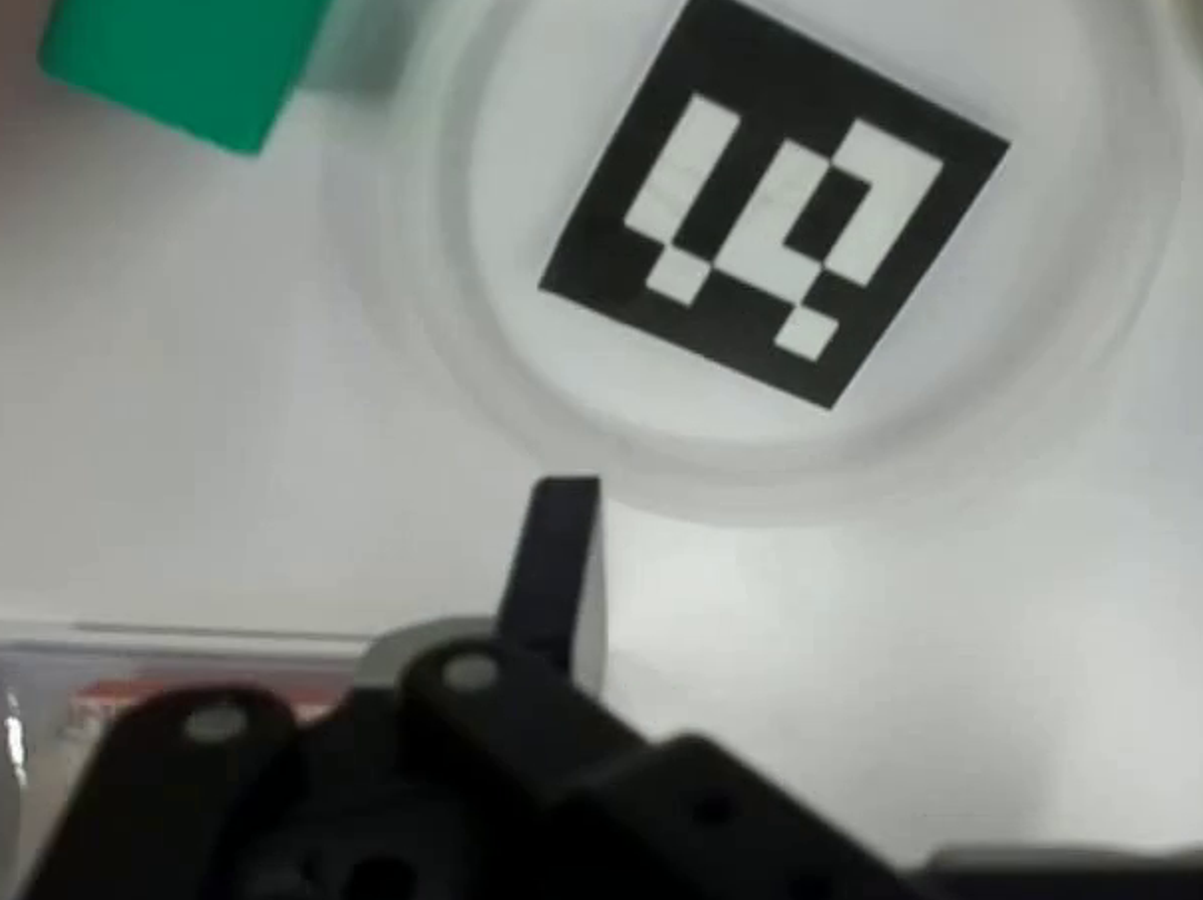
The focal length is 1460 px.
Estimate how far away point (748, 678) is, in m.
0.275
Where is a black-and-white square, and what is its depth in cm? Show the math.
Pixel: (788, 181)
Endpoints: (615, 131), (915, 286)
Size in the image = sqrt((915 - 615)^2 + (286 - 131)^2) = 338 px
Actual size: about 5.5 cm
Depth = focal length * actual size / size in the image = 1460 * 5.5 / 338 = 23.8 cm
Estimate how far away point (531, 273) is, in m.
0.233
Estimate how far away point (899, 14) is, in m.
0.216
